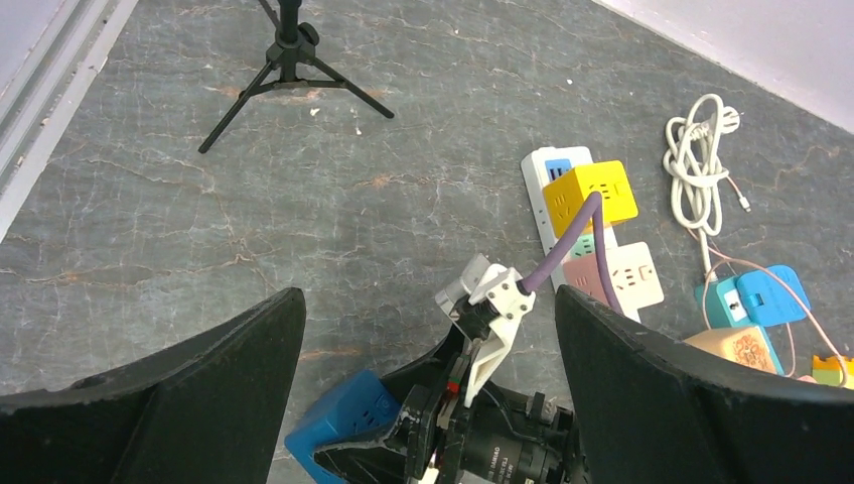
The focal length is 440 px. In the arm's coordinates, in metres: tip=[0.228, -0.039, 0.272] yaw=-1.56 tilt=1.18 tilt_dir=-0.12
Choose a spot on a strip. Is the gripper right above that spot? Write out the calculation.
Strip: at (552, 171)
Spot straight below the gripper: (341, 339)
Offset right in the image ≈ 0.212 m
Offset up in the image ≈ 0.178 m
Image right, in the arm's axes = (cos(yaw), sin(yaw)) = (cos(-1.56), sin(-1.56)) = (0.011, -1.000)
Image up, in the arm's axes = (-sin(yaw), cos(yaw)) = (1.000, 0.011)
Move = offset right × image right + offset up × image up = 0.212 × (0.011, -1.000) + 0.178 × (1.000, 0.011) = (0.180, -0.210) m
New position = tip + move = (0.228, -0.039) + (0.180, -0.210) = (0.408, -0.249) m
Distance to move = √(0.180² + (-0.210)²) = 0.277 m
Lined up (within 0.02 m)? 0.277 ≥ 0.02, so no
